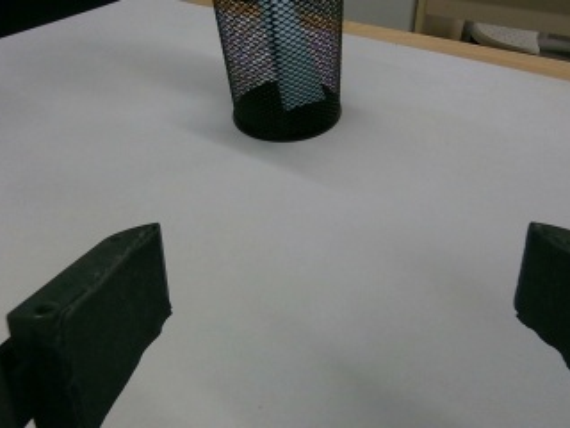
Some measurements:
distant one of the spot at 216,361, the spot at 244,88: spot at 244,88
sensor-to-spot at 179,193 distance (centimeters): 24.1
depth at the spot at 469,252 (centimeters): 19.0
